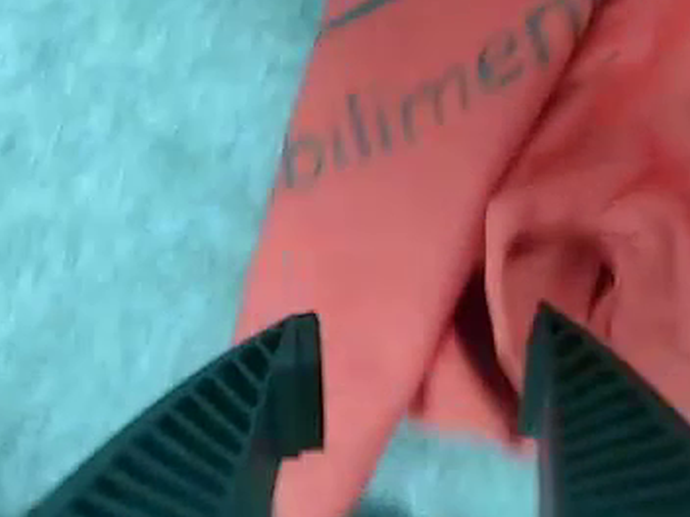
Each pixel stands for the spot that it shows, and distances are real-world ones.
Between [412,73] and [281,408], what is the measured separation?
11.3 centimetres

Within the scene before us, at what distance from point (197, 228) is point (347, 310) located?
2.26 inches

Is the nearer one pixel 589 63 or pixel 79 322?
pixel 589 63

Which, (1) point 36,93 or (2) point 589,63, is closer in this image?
(2) point 589,63

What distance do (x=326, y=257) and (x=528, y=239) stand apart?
0.050 m

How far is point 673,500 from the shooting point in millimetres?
91

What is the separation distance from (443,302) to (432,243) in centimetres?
1.4

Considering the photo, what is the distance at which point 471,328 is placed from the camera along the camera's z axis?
0.714 ft

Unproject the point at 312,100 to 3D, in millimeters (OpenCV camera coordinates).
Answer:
(-8, -40, 220)

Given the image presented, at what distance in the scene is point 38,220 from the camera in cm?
26.4

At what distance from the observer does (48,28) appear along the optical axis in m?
0.256

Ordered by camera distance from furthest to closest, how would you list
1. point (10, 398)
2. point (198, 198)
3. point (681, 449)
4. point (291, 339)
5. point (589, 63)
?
1. point (10, 398)
2. point (198, 198)
3. point (589, 63)
4. point (291, 339)
5. point (681, 449)

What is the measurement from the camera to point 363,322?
21.6 centimetres

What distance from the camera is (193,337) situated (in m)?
0.254

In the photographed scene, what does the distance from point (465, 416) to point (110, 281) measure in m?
0.110

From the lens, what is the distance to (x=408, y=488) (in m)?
0.242

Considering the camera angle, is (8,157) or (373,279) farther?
(8,157)

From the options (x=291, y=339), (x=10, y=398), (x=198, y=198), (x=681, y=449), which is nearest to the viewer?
(x=681, y=449)

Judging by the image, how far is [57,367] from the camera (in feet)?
0.878

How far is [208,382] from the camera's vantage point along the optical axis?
0.116 metres

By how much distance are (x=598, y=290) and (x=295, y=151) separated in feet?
0.269

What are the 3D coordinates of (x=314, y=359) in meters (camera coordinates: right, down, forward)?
(-0.004, 0.014, 0.125)

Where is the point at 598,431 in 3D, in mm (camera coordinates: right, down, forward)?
(29, 20, 103)
